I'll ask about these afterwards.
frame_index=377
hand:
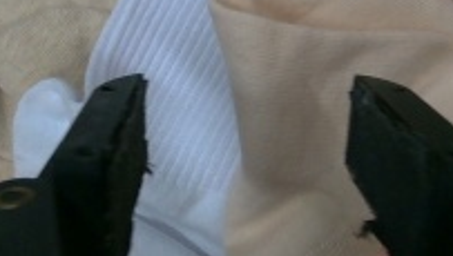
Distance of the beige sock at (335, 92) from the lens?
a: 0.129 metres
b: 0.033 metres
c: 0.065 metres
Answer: a
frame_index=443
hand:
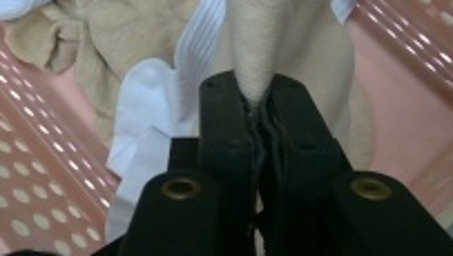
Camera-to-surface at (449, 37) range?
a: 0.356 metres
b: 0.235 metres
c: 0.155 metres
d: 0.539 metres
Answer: b
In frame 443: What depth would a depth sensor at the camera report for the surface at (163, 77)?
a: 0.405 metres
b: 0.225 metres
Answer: b
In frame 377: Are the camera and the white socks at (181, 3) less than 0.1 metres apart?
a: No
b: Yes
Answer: a
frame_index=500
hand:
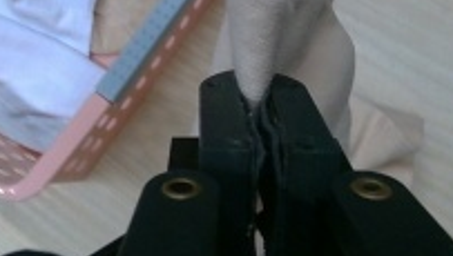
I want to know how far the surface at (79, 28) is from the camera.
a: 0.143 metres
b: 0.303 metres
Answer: b
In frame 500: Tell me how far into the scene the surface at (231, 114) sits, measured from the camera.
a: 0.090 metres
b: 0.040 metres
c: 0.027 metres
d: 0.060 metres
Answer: a
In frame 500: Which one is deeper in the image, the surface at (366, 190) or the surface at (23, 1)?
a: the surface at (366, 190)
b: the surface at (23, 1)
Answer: b
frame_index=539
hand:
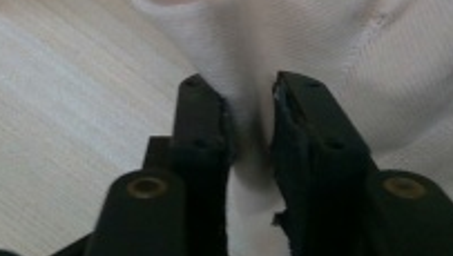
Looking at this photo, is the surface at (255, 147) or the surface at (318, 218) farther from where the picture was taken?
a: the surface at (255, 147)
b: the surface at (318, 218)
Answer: a
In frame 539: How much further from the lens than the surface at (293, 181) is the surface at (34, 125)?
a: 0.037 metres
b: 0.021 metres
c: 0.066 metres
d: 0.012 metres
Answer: c
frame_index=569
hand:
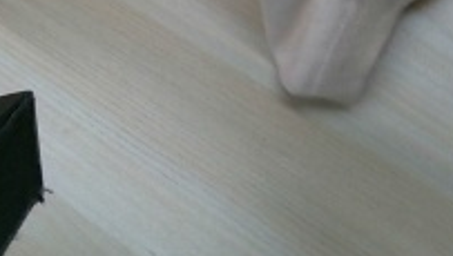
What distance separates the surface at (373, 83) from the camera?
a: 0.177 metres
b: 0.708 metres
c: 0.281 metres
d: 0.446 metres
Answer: a
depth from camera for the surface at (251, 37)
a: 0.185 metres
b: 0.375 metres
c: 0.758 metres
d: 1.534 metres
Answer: a
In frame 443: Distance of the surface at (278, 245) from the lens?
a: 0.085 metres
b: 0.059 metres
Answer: a
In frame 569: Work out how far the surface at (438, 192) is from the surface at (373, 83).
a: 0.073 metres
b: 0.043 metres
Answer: b
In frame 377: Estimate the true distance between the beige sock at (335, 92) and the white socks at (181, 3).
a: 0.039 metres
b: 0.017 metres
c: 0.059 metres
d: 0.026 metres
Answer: c
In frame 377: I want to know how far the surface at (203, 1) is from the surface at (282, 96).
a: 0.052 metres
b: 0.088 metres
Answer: a
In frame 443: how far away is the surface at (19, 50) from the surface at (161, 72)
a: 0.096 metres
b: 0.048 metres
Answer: a
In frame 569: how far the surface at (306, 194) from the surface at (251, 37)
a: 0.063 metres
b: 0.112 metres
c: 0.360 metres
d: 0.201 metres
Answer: a
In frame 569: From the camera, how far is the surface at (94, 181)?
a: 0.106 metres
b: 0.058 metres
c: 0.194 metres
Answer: c
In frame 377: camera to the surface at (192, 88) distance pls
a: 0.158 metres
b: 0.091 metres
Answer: a
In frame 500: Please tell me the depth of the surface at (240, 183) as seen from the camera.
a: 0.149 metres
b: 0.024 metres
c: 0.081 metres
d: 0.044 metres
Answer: c
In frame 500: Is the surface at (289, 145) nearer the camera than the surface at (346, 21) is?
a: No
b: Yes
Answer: b
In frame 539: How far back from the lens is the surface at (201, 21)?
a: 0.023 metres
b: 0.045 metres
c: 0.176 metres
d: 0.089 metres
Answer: d
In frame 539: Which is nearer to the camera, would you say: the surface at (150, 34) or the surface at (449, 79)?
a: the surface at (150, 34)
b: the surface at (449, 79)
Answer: b
